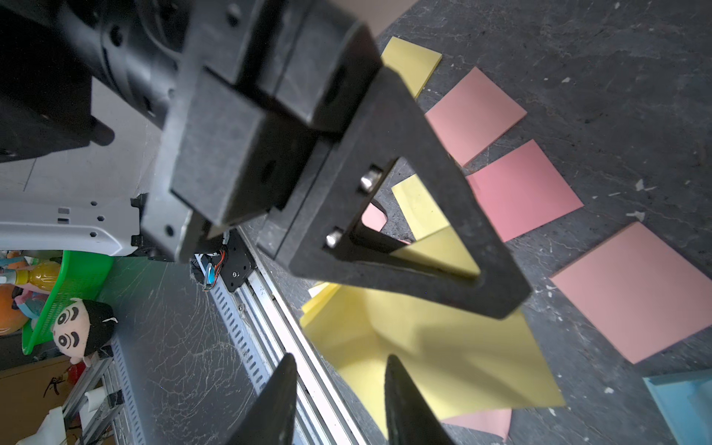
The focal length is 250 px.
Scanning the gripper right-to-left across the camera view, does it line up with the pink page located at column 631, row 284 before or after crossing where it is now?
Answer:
before
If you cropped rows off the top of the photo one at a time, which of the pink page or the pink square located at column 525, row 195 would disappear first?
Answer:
the pink square
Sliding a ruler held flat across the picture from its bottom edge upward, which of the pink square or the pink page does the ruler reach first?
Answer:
the pink page
